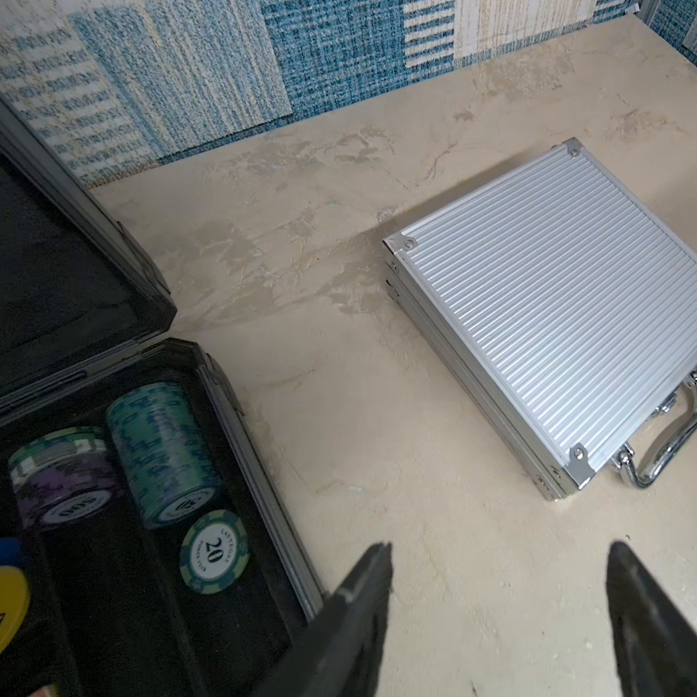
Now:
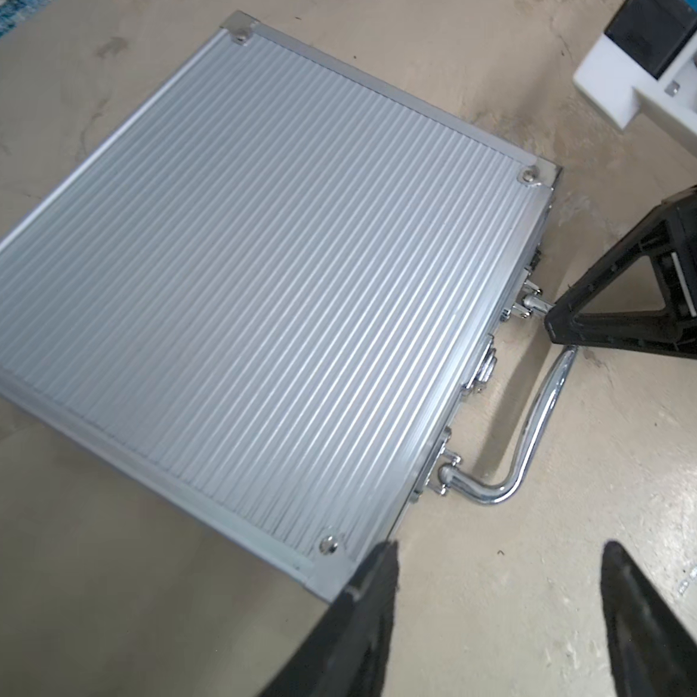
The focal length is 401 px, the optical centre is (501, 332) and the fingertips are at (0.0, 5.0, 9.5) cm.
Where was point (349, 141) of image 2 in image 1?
[624, 235]
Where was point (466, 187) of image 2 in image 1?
[688, 290]
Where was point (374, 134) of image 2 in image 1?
[639, 237]
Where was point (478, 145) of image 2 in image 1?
out of view
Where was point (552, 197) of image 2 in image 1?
out of view
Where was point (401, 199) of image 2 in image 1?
[647, 281]
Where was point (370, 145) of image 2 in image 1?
[636, 242]
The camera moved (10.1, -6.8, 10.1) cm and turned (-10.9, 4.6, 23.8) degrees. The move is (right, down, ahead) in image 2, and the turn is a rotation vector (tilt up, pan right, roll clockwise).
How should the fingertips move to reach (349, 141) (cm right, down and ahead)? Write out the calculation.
Match in image 1: (624, 235)
Lens distortion: small
Without the rotation = (624, 235) rotated by (10.9, -4.6, -23.8) degrees = (530, 115)
Shift in x = 530 − 349 = 181 px
Pixels from centre = 530 − 501 = 29 px
Depth = (focal length × move right − pixels from centre × move ahead) / shift = (401 × 10.1 − 29 × 10.1) / 181 = (4050.1 − 292.9) / 181 = 3757.2 / 181 = 20.8 cm
Right of the camera ≈ -7.9 cm
Down from the camera ≈ -9.3 cm
From the fingertips = (right, down, depth) − fingertips = (-7.9, -9.3, 20.8) − (0.0, 5.0, 9.5) = (-7.9, -14.3, 11.3) cm
Between the fingers? no
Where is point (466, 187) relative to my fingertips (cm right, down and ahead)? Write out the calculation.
Match in image 1: (688, 290)
Lens distortion: small
Without the rotation = (688, 290) rotated by (10.9, -4.6, -23.8) degrees = (611, 147)
Shift in x = 611 − 466 = 145 px
Pixels from centre = 611 − 501 = 110 px
Depth = (focal length × move right − pixels from centre × move ahead) / shift = (401 × 10.1 − 110 × 10.1) / 145 = (4050.1 − 1111) / 145 = 2939.1 / 145 = 20.3 cm
Right of the camera ≈ -1.8 cm
Down from the camera ≈ -6.8 cm
From the fingertips = (right, down, depth) − fingertips = (-1.8, -6.8, 20.3) − (0.0, 5.0, 9.5) = (-1.8, -11.8, 10.8) cm
Between the fingers? no
